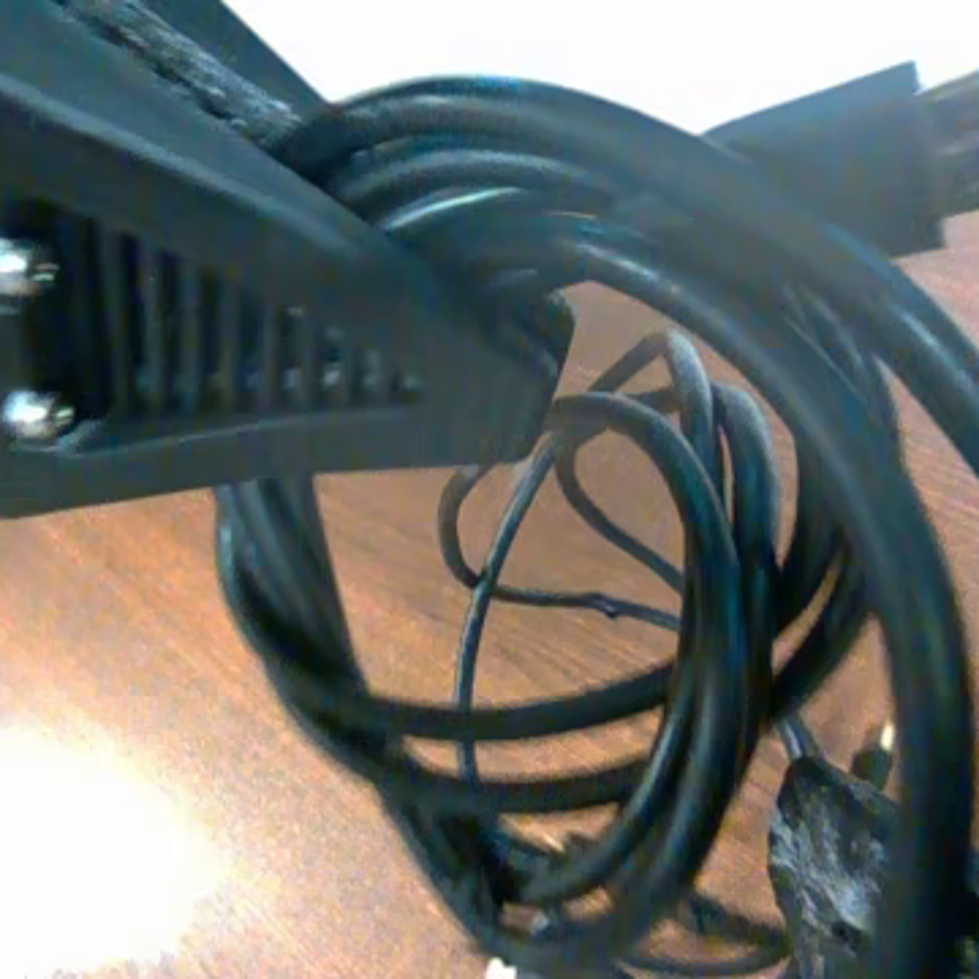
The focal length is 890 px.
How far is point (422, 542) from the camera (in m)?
0.523
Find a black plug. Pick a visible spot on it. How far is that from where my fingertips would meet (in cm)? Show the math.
Where the fingertips would meet: pixel (380, 809), depth ~ 9.5 cm
Black plug: pixel (887, 150), depth ~ 7.6 cm
Ahead = object depth - fingertip depth = 7.6 - 9.5 = -1.9 cm
Right of the fingertips ~ 4.4 cm
Down from the fingertips ~ -6.4 cm
Straight-line distance = sqrt(ahead**2 + right**2 + down**2) = sqrt((-1.9)**2 + 4.4**2 + (-6.4)**2) = 8.0 cm
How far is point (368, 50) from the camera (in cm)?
84.6
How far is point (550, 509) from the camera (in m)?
0.506
